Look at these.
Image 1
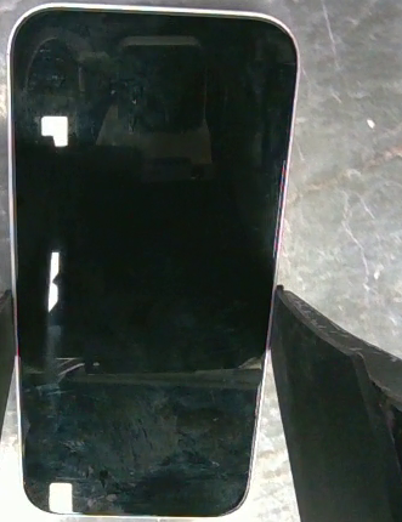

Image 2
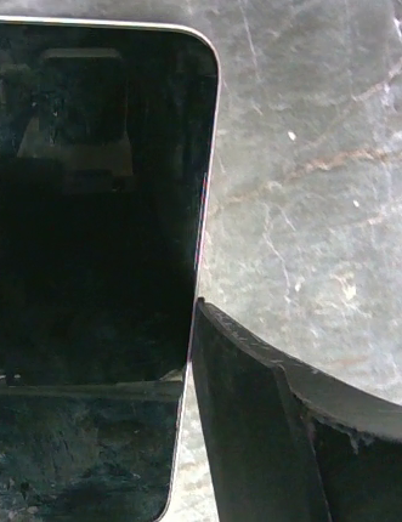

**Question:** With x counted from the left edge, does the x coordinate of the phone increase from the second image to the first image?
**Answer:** yes

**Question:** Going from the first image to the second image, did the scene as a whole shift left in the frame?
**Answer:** yes

